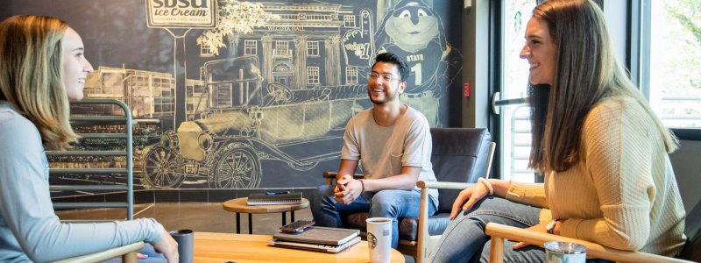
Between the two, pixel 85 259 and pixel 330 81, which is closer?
pixel 85 259

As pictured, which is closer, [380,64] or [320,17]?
[380,64]

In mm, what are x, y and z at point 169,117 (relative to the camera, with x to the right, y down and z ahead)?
(-1749, -131, 5293)

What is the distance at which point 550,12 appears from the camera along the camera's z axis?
1.57 m

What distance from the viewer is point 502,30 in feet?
16.0

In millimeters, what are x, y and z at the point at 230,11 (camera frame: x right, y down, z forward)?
(-1165, -1156, 5293)

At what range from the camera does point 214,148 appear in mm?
5379

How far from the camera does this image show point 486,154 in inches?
124

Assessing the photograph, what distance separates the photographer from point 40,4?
5.00m

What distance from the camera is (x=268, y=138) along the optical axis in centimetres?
540

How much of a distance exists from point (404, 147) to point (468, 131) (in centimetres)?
50

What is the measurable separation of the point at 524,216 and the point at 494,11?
3445 millimetres

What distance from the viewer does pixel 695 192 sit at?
2098 millimetres

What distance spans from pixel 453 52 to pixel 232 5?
2202 millimetres

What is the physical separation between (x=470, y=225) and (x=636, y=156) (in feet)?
1.96

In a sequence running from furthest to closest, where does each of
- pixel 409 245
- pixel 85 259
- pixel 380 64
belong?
pixel 380 64, pixel 409 245, pixel 85 259

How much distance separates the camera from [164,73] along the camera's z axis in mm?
5242

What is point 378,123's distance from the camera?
3074mm

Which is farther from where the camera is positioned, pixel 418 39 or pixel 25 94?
pixel 418 39

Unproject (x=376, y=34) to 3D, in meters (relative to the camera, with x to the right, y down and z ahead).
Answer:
(0.25, -0.95, 5.39)

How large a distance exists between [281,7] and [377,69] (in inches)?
100

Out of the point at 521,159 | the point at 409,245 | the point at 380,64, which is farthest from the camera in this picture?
the point at 521,159

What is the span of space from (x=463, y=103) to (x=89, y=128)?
3604 mm
